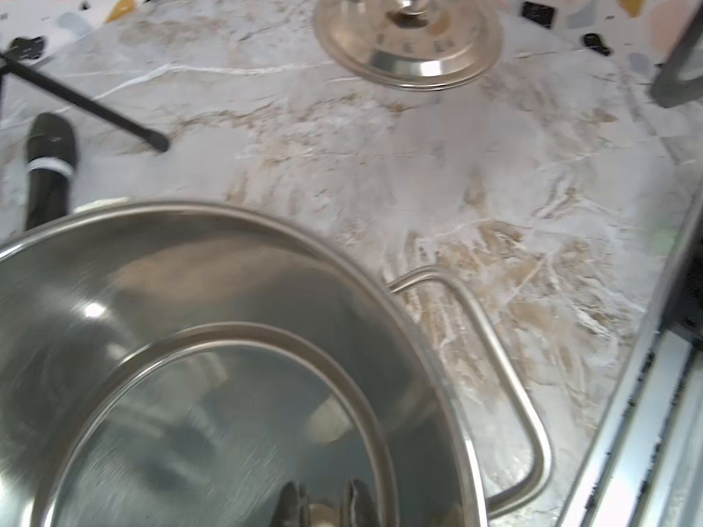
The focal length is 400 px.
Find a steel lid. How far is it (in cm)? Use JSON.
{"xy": [403, 24], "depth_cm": 54.2}
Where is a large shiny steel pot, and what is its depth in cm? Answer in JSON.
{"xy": [48, 456], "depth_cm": 27.5}
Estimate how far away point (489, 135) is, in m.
0.479
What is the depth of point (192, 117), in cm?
46.5
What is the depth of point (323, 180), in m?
0.432
